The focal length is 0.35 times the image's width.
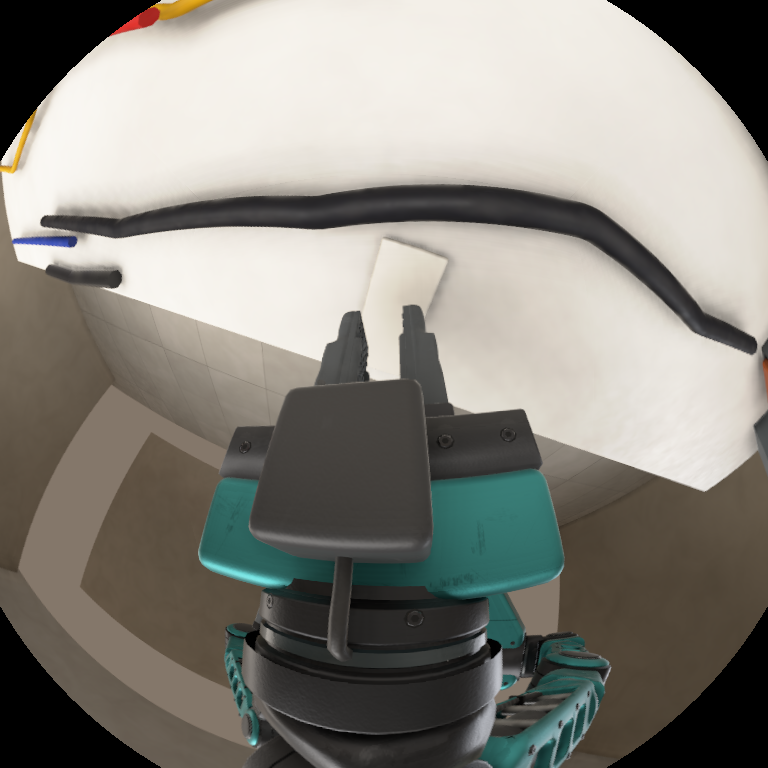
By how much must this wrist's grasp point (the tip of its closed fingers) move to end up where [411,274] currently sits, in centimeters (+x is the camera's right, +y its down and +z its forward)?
(1.9, -4.3, 2.0)

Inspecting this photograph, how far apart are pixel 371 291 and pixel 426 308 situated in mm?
43

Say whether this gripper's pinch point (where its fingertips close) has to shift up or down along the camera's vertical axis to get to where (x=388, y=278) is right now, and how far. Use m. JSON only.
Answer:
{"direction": "up", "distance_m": 0.042}

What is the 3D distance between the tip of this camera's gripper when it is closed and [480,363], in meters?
0.11

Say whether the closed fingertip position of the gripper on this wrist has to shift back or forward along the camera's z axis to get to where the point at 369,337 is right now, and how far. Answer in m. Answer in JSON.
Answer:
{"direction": "forward", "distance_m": 0.067}

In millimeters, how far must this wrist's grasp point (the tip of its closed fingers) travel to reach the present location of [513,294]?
102

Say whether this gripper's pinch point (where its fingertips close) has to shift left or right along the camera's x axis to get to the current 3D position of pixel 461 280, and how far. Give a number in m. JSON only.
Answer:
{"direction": "right", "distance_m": 0.055}

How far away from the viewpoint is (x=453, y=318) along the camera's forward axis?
0.652 ft

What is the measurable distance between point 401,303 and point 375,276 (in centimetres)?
2.8

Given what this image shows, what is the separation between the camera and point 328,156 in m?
0.12

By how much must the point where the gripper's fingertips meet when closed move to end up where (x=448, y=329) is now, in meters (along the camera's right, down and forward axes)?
(0.051, -0.011, 0.052)

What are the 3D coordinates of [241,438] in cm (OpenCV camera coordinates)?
(-4.7, 1.8, 7.8)

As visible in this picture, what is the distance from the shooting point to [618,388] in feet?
0.67

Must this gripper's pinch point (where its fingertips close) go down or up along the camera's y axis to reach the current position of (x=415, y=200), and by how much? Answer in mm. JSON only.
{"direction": "up", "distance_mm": 60}

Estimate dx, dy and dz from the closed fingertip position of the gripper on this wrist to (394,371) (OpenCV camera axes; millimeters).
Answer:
(9, 22, 89)

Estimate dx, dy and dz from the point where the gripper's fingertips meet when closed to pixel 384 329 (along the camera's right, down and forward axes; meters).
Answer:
(0.000, -0.011, 0.058)

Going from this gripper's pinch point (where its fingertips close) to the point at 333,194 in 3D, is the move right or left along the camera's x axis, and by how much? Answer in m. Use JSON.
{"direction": "left", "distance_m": 0.029}

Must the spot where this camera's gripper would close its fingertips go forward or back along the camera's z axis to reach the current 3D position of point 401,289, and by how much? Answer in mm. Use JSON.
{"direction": "forward", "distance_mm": 30}

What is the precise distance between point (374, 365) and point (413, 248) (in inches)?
4.46

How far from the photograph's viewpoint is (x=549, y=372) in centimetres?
21.3
